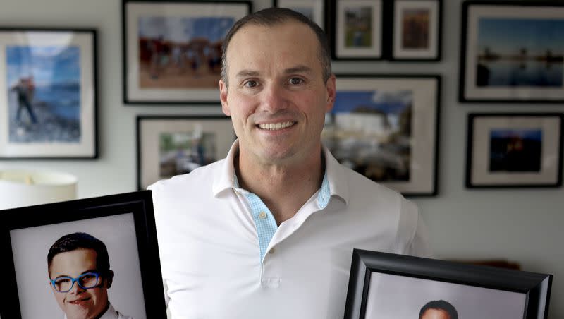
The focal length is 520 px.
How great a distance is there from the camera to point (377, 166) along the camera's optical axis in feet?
9.44

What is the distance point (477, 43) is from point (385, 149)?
0.77 metres

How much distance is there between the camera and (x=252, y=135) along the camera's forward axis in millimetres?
1361

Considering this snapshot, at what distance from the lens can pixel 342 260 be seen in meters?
1.36

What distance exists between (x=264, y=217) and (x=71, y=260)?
1.67 ft

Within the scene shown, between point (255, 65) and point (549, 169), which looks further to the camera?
point (549, 169)

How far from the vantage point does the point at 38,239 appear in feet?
3.36

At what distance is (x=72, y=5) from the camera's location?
2.64 meters

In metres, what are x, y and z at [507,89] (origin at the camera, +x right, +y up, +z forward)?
(1.25, 0.38, 2.90)

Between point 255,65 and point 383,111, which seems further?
point 383,111

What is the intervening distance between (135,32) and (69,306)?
6.25 ft

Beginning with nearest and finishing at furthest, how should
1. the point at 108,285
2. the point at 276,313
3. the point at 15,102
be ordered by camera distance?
1. the point at 108,285
2. the point at 276,313
3. the point at 15,102

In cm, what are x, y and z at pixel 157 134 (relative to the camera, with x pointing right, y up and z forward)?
(-65, 13, 273)

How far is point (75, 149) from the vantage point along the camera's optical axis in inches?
106

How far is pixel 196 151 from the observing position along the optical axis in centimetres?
276

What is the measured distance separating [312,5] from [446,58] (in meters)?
0.79

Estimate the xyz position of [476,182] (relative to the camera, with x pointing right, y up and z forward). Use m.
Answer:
(1.09, -0.13, 2.94)

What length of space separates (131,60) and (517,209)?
229 cm

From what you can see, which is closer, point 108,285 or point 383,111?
point 108,285

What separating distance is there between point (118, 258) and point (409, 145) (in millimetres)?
2076

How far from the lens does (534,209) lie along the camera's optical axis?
3018 millimetres

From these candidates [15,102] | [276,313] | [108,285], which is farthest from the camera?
[15,102]

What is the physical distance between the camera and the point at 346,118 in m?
2.83
